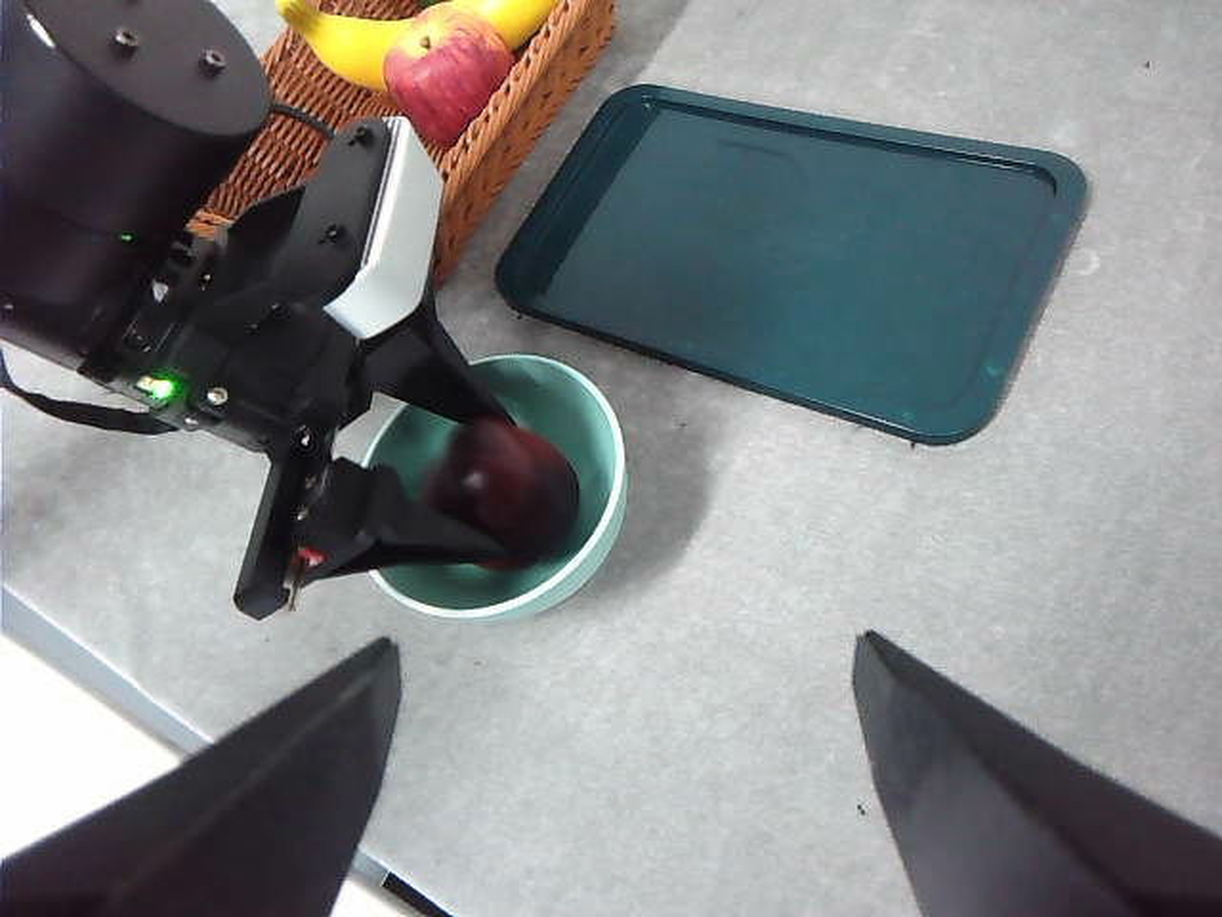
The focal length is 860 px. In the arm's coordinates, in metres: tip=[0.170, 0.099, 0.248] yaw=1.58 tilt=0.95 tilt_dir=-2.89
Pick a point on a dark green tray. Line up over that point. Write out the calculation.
Dark green tray: pixel (846, 268)
Going straight down, the gripper lands at: (819, 854)
Error right in the picture ≈ 0.041 m
Error up in the picture ≈ 0.257 m
Picture right, in the arm's axes = (cos(yaw), sin(yaw)) = (cos(1.58), sin(1.58)) = (-0.009, 1.000)
Picture up, in the arm's axes = (-sin(yaw), cos(yaw)) = (-1.000, -0.009)
Move = error right × picture right + error up × picture up = 0.041 × (-0.009, 1.000) + 0.257 × (-1.000, -0.009) = (-0.257, 0.039) m
Target = tip + move = (0.170, 0.099) + (-0.257, 0.039) = (-0.087, 0.138) m
Distance to move = √((-0.257)² + 0.039²) = 0.260 m
Already lined up (within 0.02 m)? 0.260 ≥ 0.02, so no
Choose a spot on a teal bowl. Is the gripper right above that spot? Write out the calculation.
Teal bowl: pixel (548, 396)
Going straight down, the gripper lands at: (819, 854)
Error right in the picture ≈ -0.088 m
Error up in the picture ≈ 0.172 m
Picture right, in the arm's axes = (cos(yaw), sin(yaw)) = (cos(1.58), sin(1.58)) = (-0.009, 1.000)
Picture up, in the arm's axes = (-sin(yaw), cos(yaw)) = (-1.000, -0.009)
Move = error right × picture right + error up × picture up = -0.088 × (-0.009, 1.000) + 0.172 × (-1.000, -0.009) = (-0.171, -0.090) m
Target = tip + move = (0.170, 0.099) + (-0.171, -0.090) = (-0.001, 0.009) m
Distance to move = √((-0.171)² + (-0.090)²) = 0.193 m
Lined up (within 0.02 m)? 0.193 ≥ 0.02, so no
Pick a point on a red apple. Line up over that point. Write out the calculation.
Red apple: pixel (447, 62)
Going straight down, the gripper lands at: (819, 854)
Error right in the picture ≈ -0.146 m
Error up in the picture ≈ 0.381 m
Picture right, in the arm's axes = (cos(yaw), sin(yaw)) = (cos(1.58), sin(1.58)) = (-0.009, 1.000)
Picture up, in the arm's axes = (-sin(yaw), cos(yaw)) = (-1.000, -0.009)
Move = error right × picture right + error up × picture up = -0.146 × (-0.009, 1.000) + 0.381 × (-1.000, -0.009) = (-0.380, -0.149) m
Target = tip + move = (0.170, 0.099) + (-0.380, -0.149) = (-0.210, -0.050) m
Distance to move = √((-0.380)² + (-0.149)²) = 0.408 m
Already lined up (within 0.02 m)? 0.408 ≥ 0.02, so no
